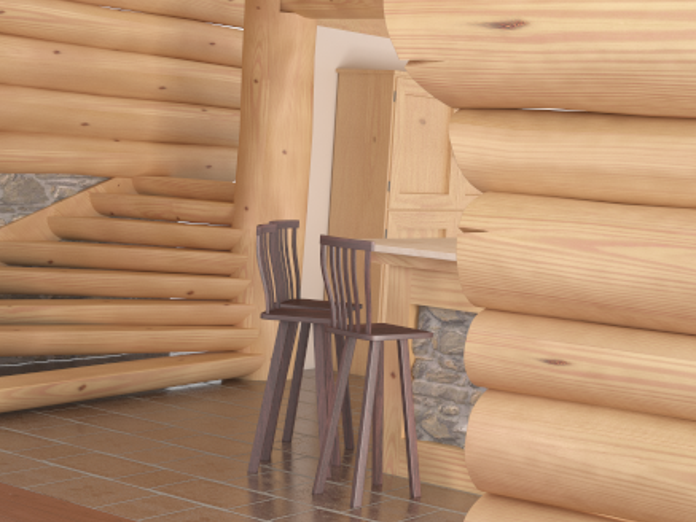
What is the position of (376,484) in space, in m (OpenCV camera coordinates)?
(0.16, 1.18, 7.54)

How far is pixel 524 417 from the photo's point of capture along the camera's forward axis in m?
5.24

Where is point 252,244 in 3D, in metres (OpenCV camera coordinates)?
(-0.70, -0.13, 10.73)

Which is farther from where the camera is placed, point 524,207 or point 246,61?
point 246,61

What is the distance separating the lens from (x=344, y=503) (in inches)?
281

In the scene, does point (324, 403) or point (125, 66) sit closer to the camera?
point (324, 403)

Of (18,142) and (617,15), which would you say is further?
(18,142)

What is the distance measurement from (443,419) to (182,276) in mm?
3559

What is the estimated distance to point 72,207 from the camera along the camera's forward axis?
11135mm

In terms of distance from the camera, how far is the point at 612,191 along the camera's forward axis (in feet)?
16.8

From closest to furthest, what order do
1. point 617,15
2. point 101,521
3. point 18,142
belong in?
point 617,15, point 101,521, point 18,142

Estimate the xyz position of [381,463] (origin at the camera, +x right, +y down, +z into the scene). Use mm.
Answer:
(181, 1070, 7539)

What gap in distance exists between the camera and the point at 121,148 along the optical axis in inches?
446

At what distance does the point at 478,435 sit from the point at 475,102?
1.28m

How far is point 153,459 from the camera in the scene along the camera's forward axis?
7961mm

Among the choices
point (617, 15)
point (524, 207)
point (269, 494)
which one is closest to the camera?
point (617, 15)

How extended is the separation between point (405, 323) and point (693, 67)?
10.9 ft

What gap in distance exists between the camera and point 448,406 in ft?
25.1

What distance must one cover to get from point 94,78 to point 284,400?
9.82ft

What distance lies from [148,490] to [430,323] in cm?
169

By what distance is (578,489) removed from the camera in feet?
16.7

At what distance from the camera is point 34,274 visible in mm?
10287

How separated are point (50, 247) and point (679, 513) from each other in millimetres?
6750
